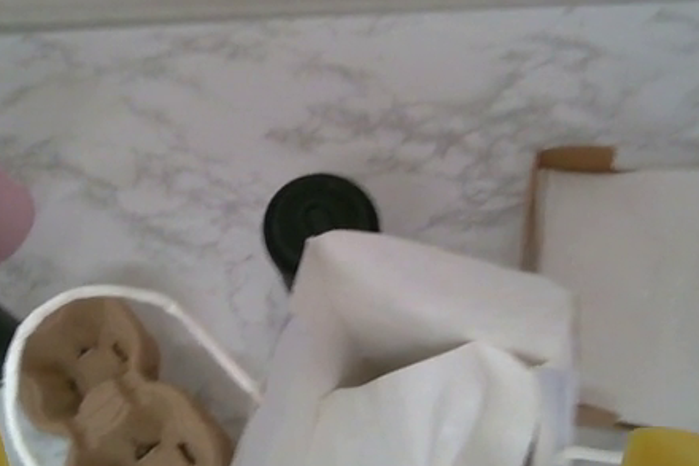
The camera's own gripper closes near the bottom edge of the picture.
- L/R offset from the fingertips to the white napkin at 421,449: 5.3cm right.
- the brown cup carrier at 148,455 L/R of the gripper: Left.
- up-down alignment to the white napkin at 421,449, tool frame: 16.0cm down.
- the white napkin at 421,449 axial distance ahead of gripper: 16.1cm.
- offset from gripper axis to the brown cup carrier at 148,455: 12.6cm left, 29.2cm down.
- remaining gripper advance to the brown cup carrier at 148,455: 28.3cm.
